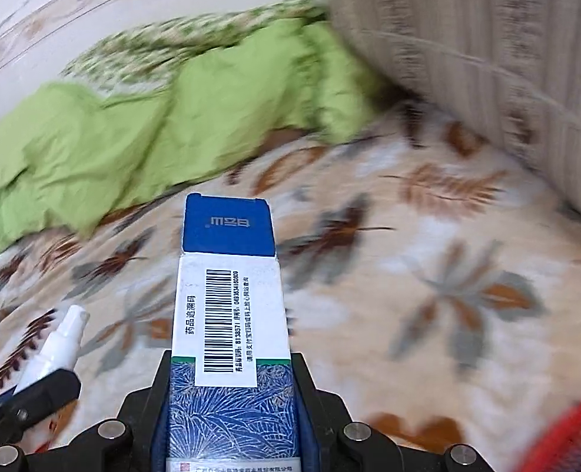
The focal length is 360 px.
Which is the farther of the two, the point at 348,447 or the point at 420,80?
the point at 420,80

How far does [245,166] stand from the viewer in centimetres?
70.7

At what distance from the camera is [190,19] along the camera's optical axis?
2.561ft

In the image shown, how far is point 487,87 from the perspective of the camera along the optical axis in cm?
41.6

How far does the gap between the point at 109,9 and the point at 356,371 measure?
1.064 meters

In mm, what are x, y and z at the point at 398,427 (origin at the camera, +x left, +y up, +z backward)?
(-84, -136, -229)

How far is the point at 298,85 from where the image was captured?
2.358ft

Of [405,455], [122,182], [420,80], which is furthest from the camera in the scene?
[122,182]

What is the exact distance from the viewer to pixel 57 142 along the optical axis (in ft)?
2.067

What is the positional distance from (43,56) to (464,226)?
111.1 centimetres

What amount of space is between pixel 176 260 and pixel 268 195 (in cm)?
18.0

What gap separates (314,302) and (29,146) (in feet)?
2.255

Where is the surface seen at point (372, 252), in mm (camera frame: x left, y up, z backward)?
(-93, -18, -399)

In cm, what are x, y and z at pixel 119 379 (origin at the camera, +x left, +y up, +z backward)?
(17.9, -15.3, -33.2)

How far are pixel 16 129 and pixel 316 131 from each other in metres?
0.703

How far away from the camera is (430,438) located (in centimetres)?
21.7

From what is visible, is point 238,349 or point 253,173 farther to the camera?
point 253,173

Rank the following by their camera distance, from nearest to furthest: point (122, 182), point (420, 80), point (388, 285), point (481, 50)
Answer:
point (388, 285) < point (481, 50) < point (420, 80) < point (122, 182)

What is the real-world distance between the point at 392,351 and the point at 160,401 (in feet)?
0.798

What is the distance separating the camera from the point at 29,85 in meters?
0.804

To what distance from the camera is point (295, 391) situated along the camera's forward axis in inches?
3.65

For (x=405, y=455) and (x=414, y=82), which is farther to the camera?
(x=414, y=82)

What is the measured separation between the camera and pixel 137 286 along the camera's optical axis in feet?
1.526
